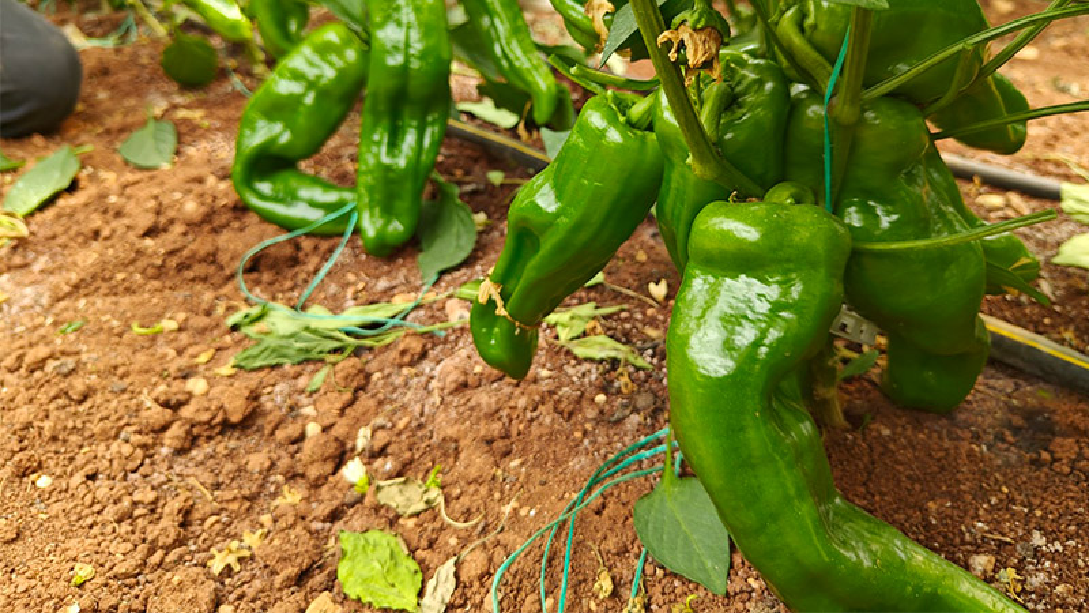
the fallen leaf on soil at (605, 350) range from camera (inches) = 27
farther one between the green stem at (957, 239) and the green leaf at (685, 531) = green leaf
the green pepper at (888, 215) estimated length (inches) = 6
